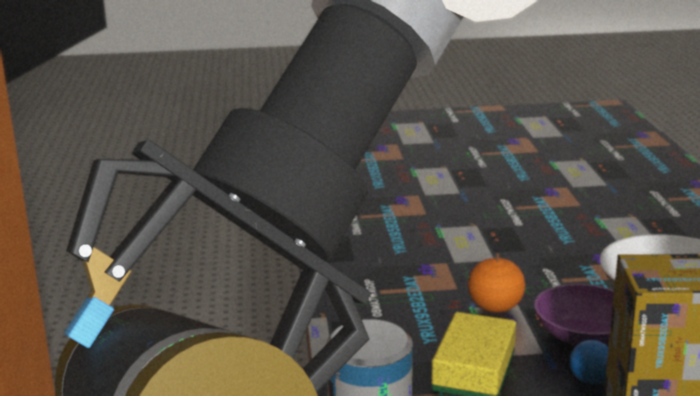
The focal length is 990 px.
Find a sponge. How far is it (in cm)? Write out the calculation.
Location: (474, 355)
Opposite edges: (437, 350), (510, 361)
Size in pixels = sqrt((510 - 437)^2 + (361 - 350)^2) = 74 px
Physical size: about 7.6 cm
Depth = focal length * physical size / size in pixels = 990 * 7.6 / 74 = 101.7 cm
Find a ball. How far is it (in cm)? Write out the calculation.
Location: (589, 361)
Opposite edges: (586, 382), (590, 340)
Size in pixels = sqrt((590 - 586)^2 + (382 - 340)^2) = 42 px
Physical size: about 4.1 cm
Depth = focal length * physical size / size in pixels = 990 * 4.1 / 42 = 96.6 cm
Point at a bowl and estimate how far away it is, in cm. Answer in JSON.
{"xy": [576, 313], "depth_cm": 109.1}
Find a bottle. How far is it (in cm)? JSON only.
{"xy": [175, 360], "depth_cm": 30.1}
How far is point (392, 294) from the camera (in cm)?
115.3
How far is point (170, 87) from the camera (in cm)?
449.9
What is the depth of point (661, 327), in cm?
78.3
